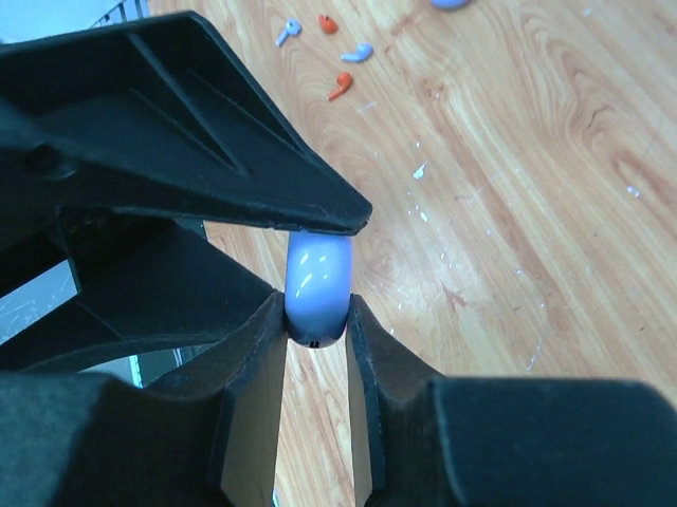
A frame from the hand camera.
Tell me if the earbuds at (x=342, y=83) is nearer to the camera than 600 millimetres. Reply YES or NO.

YES.

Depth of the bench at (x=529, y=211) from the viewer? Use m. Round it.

Approx. 0.32 metres.

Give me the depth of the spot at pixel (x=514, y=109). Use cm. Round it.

Approx. 35 centimetres.

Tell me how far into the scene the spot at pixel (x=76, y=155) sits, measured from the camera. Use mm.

Approx. 83 millimetres.

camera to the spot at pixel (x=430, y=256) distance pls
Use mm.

Approx. 342 millimetres.

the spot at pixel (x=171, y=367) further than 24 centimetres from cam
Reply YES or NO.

YES.

